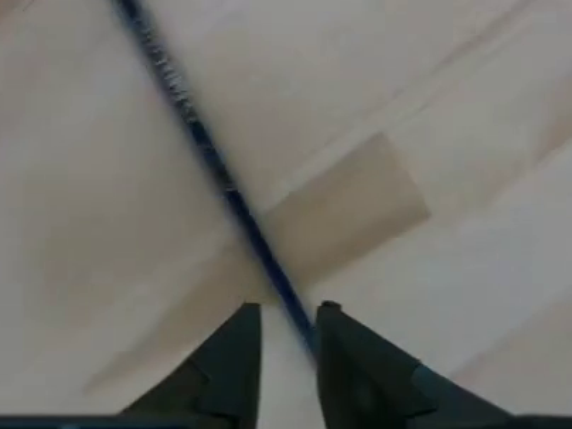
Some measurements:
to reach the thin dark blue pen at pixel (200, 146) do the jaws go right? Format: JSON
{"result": false}
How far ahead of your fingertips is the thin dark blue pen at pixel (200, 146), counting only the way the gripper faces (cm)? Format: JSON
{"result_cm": 3.1}
